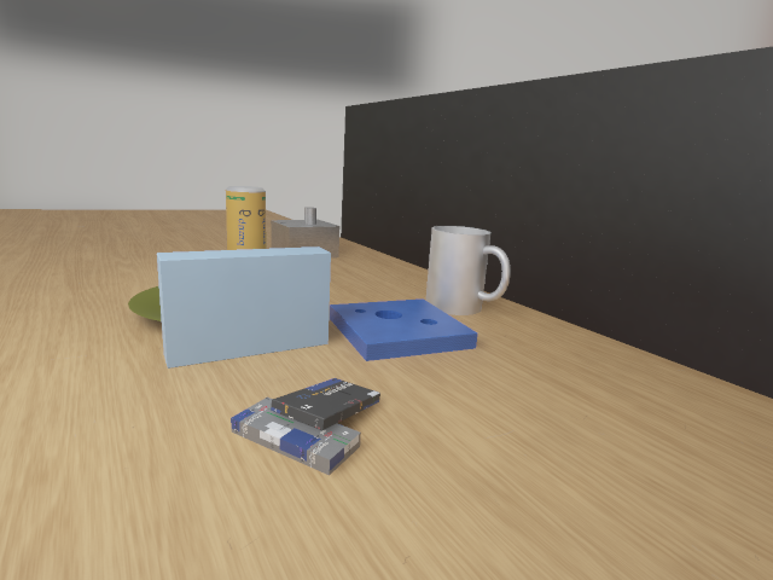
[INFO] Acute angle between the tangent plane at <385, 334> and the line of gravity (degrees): 90°
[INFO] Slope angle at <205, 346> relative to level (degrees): 90°
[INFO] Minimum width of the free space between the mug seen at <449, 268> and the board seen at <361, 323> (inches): 0.7 inches
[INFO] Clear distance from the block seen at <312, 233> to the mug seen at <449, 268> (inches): 11.3 inches
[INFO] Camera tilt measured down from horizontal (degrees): 15°
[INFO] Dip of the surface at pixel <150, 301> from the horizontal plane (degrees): 22°
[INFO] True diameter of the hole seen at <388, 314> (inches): 1.2 inches
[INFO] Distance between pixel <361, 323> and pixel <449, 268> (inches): 5.9 inches
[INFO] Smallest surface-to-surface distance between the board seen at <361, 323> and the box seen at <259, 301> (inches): 0.9 inches
